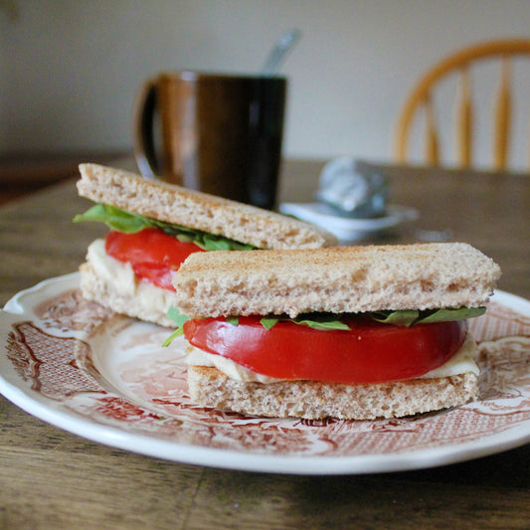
viewer distance to the white saucer at pixel <349, 223>	69.0 centimetres
camera range to the brown ceramic mug at pixel <212, 132>	67.6 centimetres
the metal spoon in mug at pixel <280, 51> depth from viewpoint	74.1 centimetres
point <279, 108> or point <215, 331> nearer camera	Point <215, 331>
